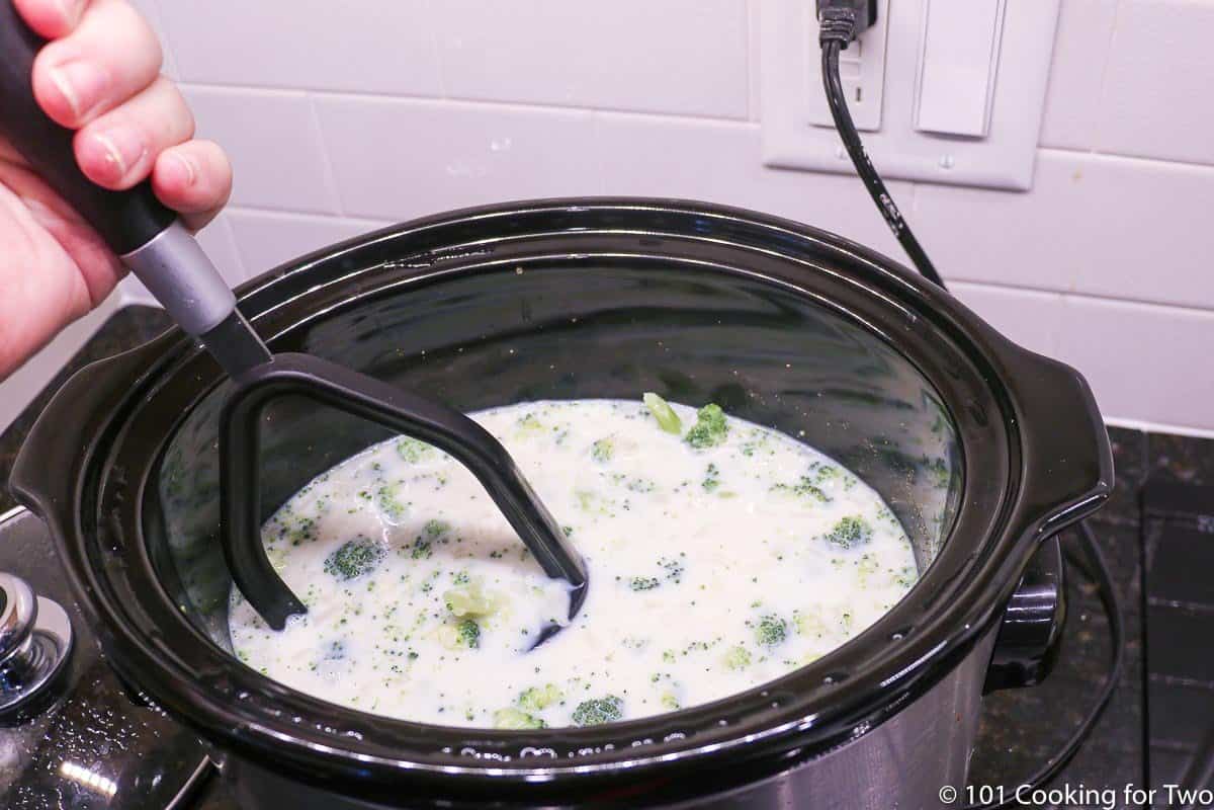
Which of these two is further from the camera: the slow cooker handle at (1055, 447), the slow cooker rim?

The slow cooker rim

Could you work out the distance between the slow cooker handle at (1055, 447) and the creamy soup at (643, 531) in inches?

6.7 inches

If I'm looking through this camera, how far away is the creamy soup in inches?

25.8 inches

